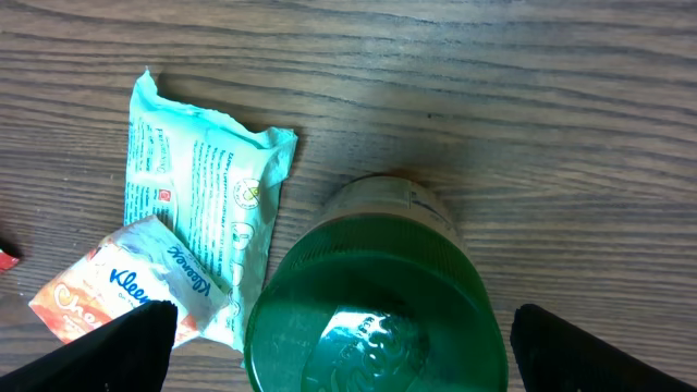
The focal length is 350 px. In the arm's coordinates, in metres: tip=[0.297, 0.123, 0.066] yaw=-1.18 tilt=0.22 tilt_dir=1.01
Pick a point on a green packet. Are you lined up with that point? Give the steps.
Green packet: at (207, 168)
Going straight down, the gripper lands at: (344, 324)
Offset right in the image ≈ -0.061 m
Offset up in the image ≈ 0.033 m
Image right, in the arm's axes = (cos(yaw), sin(yaw)) = (cos(-1.18), sin(-1.18)) = (0.381, -0.925)
Image up, in the arm's axes = (-sin(yaw), cos(yaw)) = (0.925, 0.381)
Move = offset right × image right + offset up × image up = -0.061 × (0.381, -0.925) + 0.033 × (0.925, 0.381) = (0.007, 0.069) m
New position = tip + move = (0.297, 0.123) + (0.007, 0.069) = (0.304, 0.192) m
Length of the move = √(0.007² + 0.069²) = 0.069 m
Lined up (within 0.02 m)? 0.069 ≥ 0.02, so no
